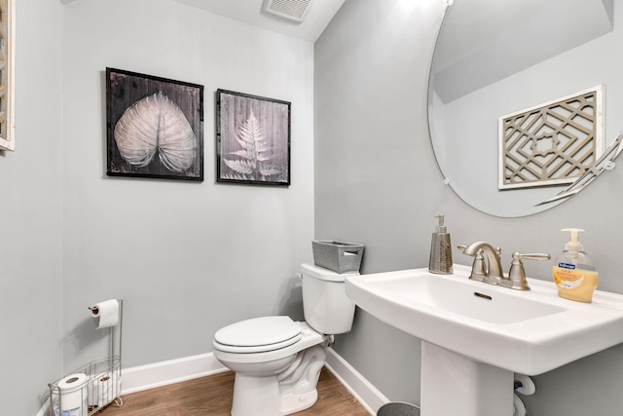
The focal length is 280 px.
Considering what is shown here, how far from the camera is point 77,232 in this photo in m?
1.53

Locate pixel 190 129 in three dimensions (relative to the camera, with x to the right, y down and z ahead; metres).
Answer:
(-0.77, -0.50, 1.77)

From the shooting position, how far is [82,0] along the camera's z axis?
5.02 feet

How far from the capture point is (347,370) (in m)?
1.69

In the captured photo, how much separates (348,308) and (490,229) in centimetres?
89

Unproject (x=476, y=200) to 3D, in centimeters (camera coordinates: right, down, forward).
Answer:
(60, -3, 101)

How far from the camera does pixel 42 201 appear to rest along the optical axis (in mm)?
1297

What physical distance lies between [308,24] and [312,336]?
80.8 inches

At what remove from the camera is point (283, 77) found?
2064 millimetres

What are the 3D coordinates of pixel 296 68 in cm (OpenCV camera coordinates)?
(-11, -106, 212)

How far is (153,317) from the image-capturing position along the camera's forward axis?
66.4 inches

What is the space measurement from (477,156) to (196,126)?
5.19 ft

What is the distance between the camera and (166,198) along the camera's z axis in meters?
1.73

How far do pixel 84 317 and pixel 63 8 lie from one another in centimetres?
168

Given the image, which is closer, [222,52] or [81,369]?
[81,369]

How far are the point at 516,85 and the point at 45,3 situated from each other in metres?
2.01

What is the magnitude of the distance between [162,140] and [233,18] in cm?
98

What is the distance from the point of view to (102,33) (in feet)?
5.17

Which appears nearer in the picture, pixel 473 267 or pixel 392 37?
pixel 473 267

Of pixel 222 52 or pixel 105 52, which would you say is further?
pixel 222 52

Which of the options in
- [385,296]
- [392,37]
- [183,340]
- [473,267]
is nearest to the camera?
[385,296]

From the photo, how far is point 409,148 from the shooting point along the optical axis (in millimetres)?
1310

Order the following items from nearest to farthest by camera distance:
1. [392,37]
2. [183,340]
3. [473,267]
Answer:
[473,267] → [392,37] → [183,340]
